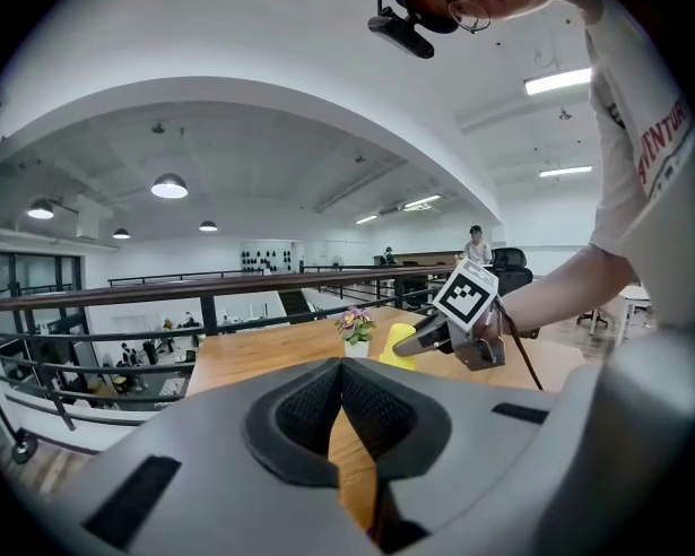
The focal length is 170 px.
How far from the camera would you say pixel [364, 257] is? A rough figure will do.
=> 5.5 meters
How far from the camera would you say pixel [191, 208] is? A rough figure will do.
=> 3.7 meters
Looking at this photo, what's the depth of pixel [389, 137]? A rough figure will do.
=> 1.2 meters
